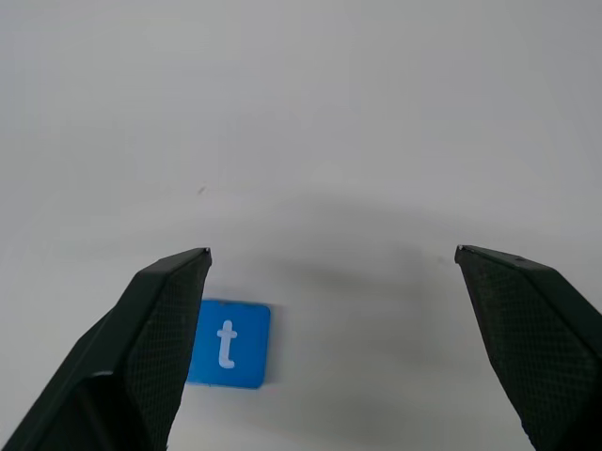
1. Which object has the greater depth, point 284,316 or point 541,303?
I'd go with point 284,316.
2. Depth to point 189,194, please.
Depth: 6.5 inches.
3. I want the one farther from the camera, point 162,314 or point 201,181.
Point 201,181 is more distant.
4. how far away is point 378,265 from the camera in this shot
I'd say 6.2 inches.
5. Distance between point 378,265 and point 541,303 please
Looks like 3.6 inches.
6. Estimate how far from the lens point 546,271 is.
I'd say 2.9 inches.
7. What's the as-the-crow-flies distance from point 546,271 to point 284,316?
About 3.9 inches.
